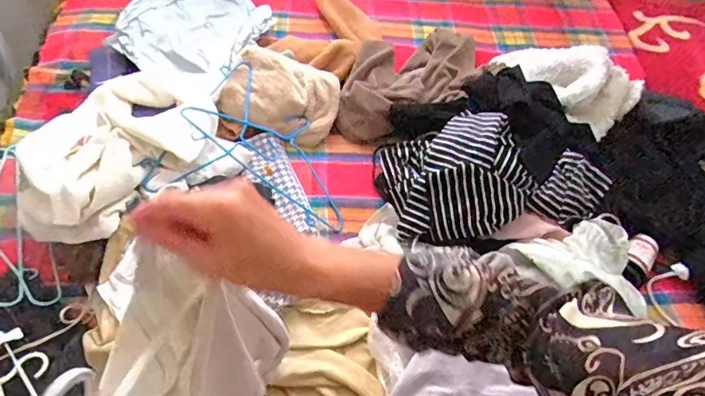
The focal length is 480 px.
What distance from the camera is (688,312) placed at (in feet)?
3.54

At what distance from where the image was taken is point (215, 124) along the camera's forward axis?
1092 millimetres

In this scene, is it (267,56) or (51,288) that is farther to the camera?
(267,56)

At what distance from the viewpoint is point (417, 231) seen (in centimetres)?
102.5

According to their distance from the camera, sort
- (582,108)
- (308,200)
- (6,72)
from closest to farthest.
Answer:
(308,200) → (582,108) → (6,72)

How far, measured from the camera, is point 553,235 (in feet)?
3.32

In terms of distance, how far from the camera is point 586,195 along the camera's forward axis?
3.569 ft

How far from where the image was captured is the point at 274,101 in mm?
1184

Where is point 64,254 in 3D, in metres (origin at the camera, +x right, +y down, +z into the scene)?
(-0.596, 0.118, 0.989)

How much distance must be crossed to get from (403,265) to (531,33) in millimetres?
1421

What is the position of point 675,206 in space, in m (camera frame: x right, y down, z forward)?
(0.855, 0.022, 1.263)

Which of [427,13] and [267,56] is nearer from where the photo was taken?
[267,56]

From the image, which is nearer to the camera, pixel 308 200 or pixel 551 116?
pixel 308 200

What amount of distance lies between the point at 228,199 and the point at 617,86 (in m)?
1.28

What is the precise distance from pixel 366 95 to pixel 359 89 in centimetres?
2.5

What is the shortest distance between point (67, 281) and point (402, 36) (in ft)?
3.73

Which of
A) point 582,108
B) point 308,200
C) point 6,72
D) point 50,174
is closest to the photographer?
point 50,174

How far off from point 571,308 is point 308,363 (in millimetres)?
625

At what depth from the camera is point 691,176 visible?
4.225 feet

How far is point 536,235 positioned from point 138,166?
834mm

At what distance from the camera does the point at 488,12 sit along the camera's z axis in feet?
5.53

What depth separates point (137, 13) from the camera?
132.2 centimetres

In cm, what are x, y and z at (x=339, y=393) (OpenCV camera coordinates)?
(-2.4, 35.6, 87.1)
